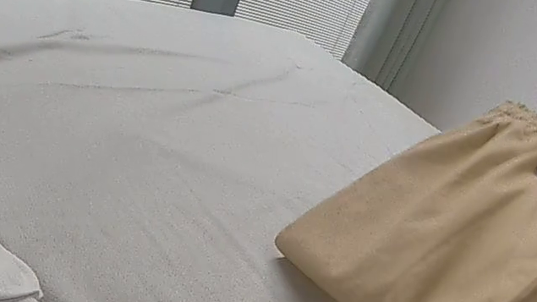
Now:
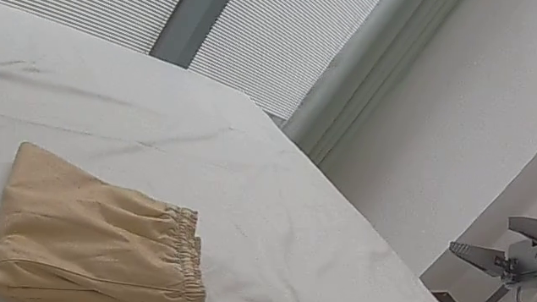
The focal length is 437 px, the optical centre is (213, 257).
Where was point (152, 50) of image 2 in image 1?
[193, 4]
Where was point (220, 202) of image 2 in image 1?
[315, 142]
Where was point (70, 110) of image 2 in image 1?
[133, 69]
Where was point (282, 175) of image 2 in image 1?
[364, 106]
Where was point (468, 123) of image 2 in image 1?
[535, 25]
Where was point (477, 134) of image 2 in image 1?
out of view
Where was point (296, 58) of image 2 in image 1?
out of view
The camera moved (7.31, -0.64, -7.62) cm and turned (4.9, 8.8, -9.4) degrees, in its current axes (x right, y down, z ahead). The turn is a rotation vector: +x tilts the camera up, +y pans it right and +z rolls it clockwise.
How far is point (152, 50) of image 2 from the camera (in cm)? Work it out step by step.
Same point in image 1: (193, 4)
Lens distortion: too large to triangulate
Depth by eye ≈ 153.9 cm
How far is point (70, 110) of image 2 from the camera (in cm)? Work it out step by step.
Same point in image 1: (133, 69)
Lens distortion: too large to triangulate
Depth by eye ≈ 74.1 cm
